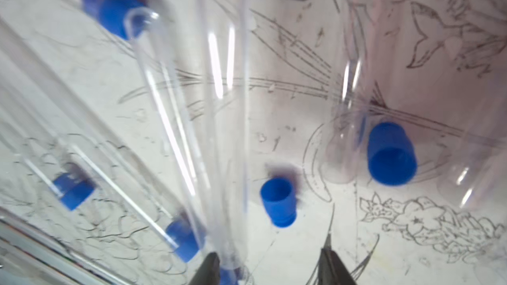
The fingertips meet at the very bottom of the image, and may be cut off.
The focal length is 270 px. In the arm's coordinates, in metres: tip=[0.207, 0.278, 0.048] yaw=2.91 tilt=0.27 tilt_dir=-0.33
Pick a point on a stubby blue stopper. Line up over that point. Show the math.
Stubby blue stopper: pixel (278, 192)
Spot straight below the gripper: (289, 207)
Offset right in the image ≈ -0.006 m
Offset up in the image ≈ 0.005 m
Image right, in the arm's axes = (cos(yaw), sin(yaw)) = (cos(2.91), sin(2.91)) = (-0.973, 0.230)
Image up, in the arm's axes = (-sin(yaw), cos(yaw)) = (-0.230, -0.973)
Move = offset right × image right + offset up × image up = -0.006 × (-0.973, 0.230) + 0.005 × (-0.230, -0.973) = (0.005, -0.006) m
New position = tip + move = (0.207, 0.278) + (0.005, -0.006) = (0.212, 0.272) m
Length of the move = √(0.005² + (-0.006)²) = 0.008 m
Already lined up (within 0.02 m)? 0.008 < 0.02, so yes
